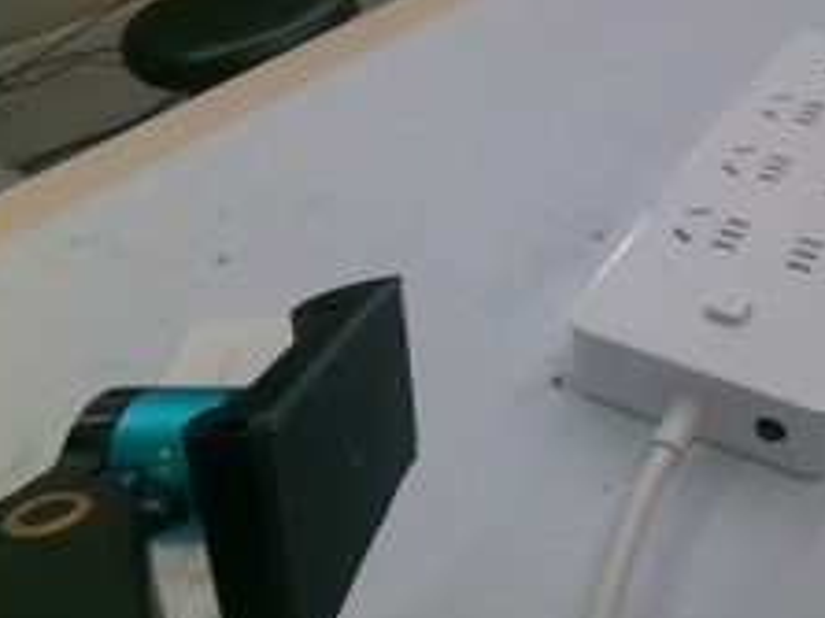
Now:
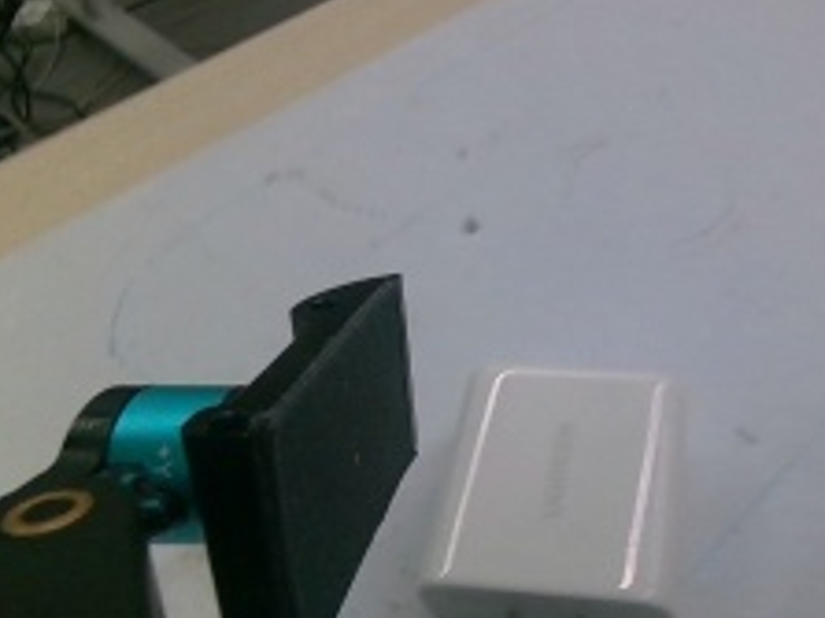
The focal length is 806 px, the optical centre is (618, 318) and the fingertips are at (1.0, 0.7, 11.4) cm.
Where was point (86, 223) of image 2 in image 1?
out of view
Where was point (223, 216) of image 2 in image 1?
[32, 274]
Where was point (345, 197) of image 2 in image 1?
[129, 251]
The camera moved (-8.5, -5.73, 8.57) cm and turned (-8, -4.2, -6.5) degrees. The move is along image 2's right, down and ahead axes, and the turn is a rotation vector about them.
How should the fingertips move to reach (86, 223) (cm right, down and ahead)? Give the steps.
In image 1: out of view, so can't triangulate
Depth by eye ≈ 24.0 cm
Right of the camera ≈ -16.0 cm
Down from the camera ≈ -2.9 cm
Offset = (right, down, depth) - fingertips = (-16.0, -2.9, 24.0) - (1.0, 0.7, 11.4) = (-17.0, -3.6, 12.6) cm
Between the fingers? no
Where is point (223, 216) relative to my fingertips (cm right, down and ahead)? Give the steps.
In image 1: (32, 274)
Lens distortion: small
Without the rotation = (32, 274) rotated by (8, 4.2, 6.5) degrees = (121, 103)
Parallax in y = 103 - 216 = -113 px
Pixels from centre = 103 - 318 = -215 px
Depth = (focal length · move down - pixels from centre · move ahead) / parallax = (806 · (-5.73) - (-215) · 8.57) / (-113) = (-4618.38 - (-1842.55)) / (-113) = -2775.83 / (-113) = 24.6 cm
Right of the camera = (x - centre x) · depth / focal length = (223 - 618) · 24.6 / 806 = -12.1 cm
Down from the camera = (y - centre y) · depth / focal length = (216 - 318) · 24.6 / 806 = -3.1 cm
Offset = (right, down, depth) - fingertips = (-12.1, -3.1, 24.6) - (1.0, 0.7, 11.4) = (-13.1, -3.8, 13.2) cm
Between the fingers? no
